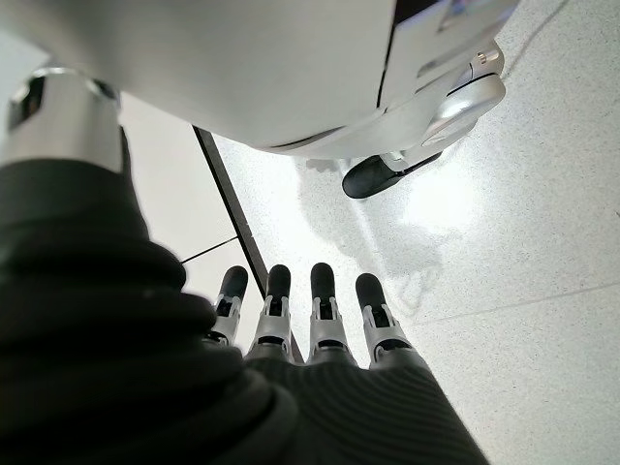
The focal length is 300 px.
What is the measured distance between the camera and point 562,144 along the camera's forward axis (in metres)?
0.477

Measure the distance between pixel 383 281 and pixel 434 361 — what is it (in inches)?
6.99

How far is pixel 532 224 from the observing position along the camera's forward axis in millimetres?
505

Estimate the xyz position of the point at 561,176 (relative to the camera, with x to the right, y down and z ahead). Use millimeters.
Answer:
(425, -60, 484)

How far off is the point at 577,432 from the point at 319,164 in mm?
654

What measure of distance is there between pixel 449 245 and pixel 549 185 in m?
0.171

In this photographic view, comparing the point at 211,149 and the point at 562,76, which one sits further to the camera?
the point at 211,149

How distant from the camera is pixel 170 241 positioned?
44.2 centimetres

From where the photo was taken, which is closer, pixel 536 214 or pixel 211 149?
pixel 536 214

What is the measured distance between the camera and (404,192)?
553mm

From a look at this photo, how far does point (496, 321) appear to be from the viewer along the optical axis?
0.547 m

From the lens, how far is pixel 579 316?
1.668 ft

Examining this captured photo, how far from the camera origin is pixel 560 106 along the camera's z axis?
471mm

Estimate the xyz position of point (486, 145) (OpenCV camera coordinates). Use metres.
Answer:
(0.324, -0.114, 0.506)

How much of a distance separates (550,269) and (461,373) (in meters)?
0.242

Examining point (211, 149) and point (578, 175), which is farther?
point (211, 149)

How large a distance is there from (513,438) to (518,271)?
0.318 m

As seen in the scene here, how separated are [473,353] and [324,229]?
0.349 metres

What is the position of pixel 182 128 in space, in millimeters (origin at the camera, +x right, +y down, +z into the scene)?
(-194, -161, 566)

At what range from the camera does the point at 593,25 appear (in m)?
0.444

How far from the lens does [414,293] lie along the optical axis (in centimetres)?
57.8
